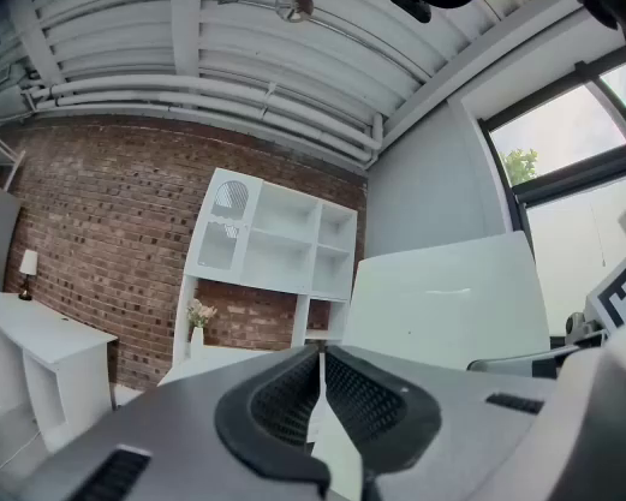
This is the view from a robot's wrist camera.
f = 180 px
Operator: How far back from the lens is the point at (x=279, y=210)?
Robot: 1.36 m
Operator: depth from camera for the point at (x=305, y=278)
Robot: 1.14 m
Operator: What's the range from the camera to the point at (x=300, y=250)?
Robot: 1.31 m
Operator: Checking: how far is the point at (x=255, y=206) from my camera right now?
Robot: 1.05 m
Operator: The point at (x=224, y=113) — depth?
Robot: 1.28 m
